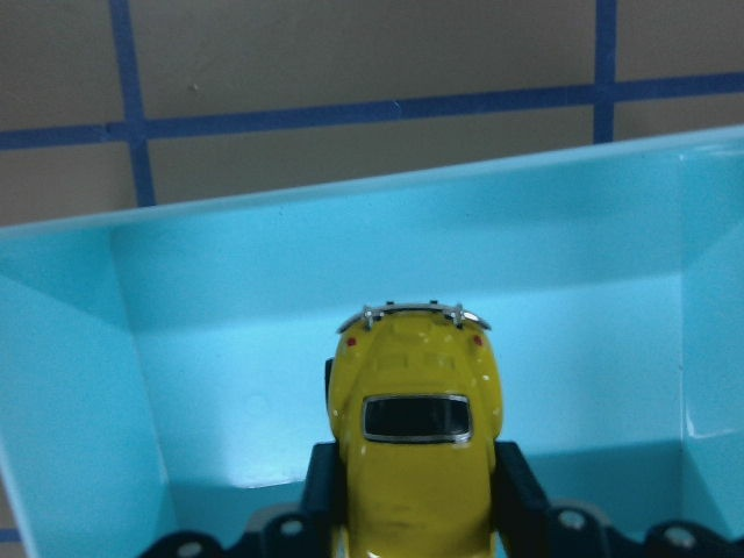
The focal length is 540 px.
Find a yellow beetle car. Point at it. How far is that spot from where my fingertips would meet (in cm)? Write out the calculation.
Where the fingertips would meet: pixel (415, 477), depth ≈ 16.0 cm
Yellow beetle car: pixel (412, 377), depth ≈ 14.1 cm
Ahead = object depth − fingertip depth = 14.1 − 16.0 = -1.9 cm
Right of the fingertips ≈ -0.2 cm
Down from the fingertips ≈ -3.3 cm
Straight-line distance = √(ahead² + right² + down²) = √((-1.9)² + (-0.2)² + (-3.3)²) = 3.8 cm
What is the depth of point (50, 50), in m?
0.27
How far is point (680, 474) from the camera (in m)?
0.31
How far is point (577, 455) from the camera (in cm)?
30.5
